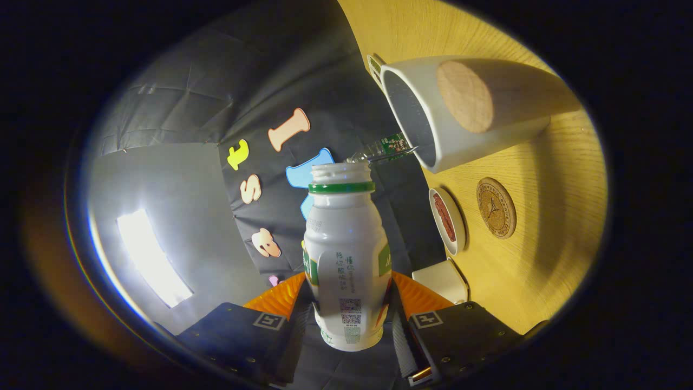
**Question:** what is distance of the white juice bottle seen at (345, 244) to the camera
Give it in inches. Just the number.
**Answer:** 4

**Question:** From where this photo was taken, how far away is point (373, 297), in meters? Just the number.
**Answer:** 0.10

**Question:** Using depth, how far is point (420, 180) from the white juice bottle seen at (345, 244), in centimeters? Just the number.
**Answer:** 61

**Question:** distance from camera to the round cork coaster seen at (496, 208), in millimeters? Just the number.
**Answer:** 166

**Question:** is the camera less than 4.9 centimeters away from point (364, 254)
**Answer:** No

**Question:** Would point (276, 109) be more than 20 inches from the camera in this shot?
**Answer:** Yes

